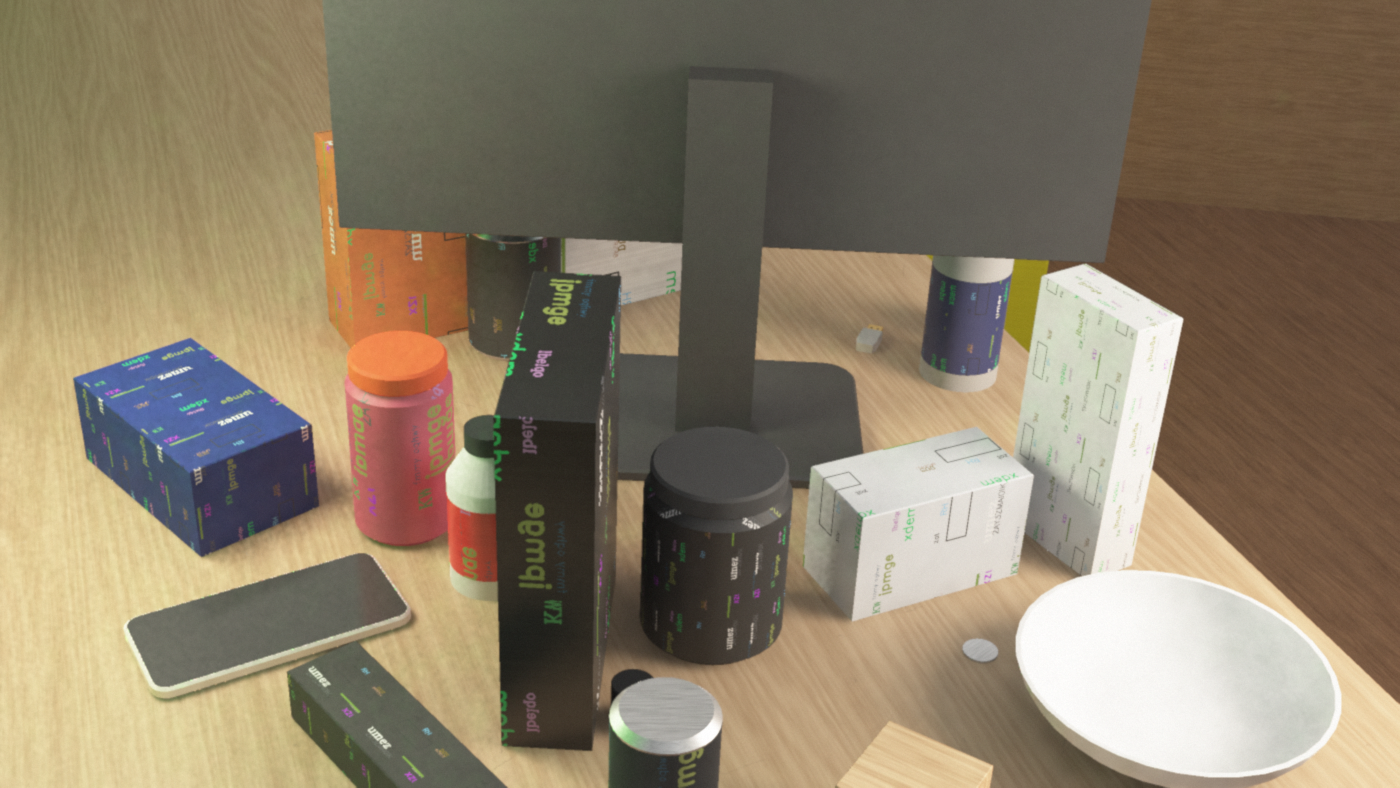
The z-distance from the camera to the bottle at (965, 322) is 1.30 m.
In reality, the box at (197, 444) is 0.11 m wide.
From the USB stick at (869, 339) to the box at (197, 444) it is 0.55 m.
